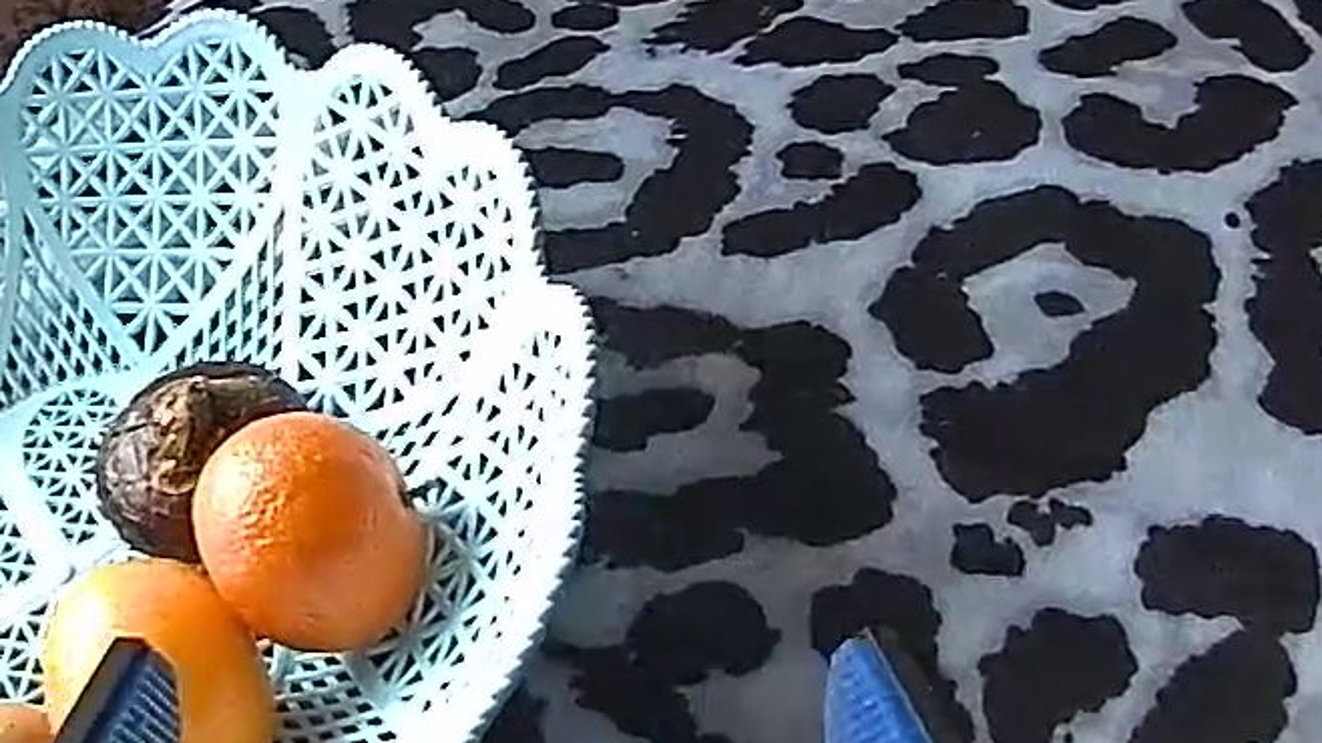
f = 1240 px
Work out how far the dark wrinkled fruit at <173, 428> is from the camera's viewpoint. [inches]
~9 inches.
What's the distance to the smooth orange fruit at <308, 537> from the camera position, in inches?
~7 inches.
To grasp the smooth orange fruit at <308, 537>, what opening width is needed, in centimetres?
~3 centimetres.
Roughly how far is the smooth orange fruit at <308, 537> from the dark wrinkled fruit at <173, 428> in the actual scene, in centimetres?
~5 centimetres.
